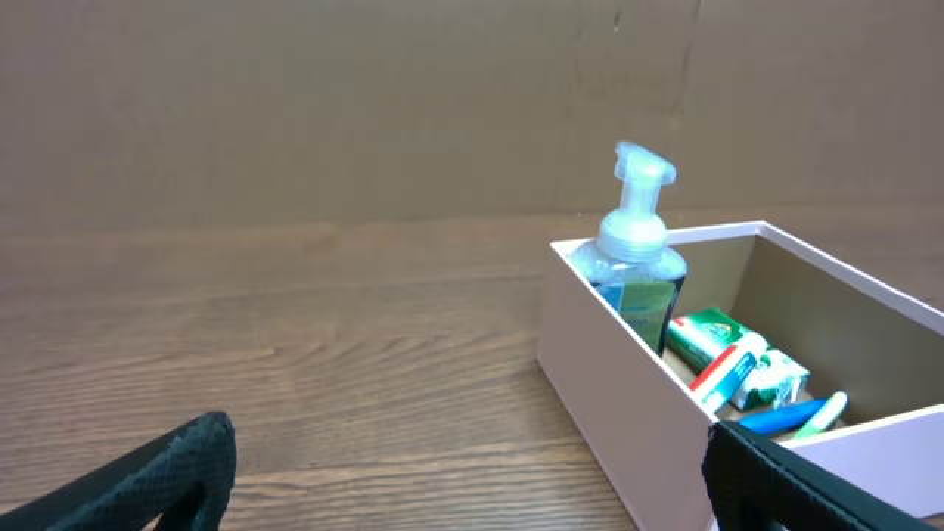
How far are the fingers' ends from the bottle at <627, 263>? Give it in cm. Digits only.
=> 23.3
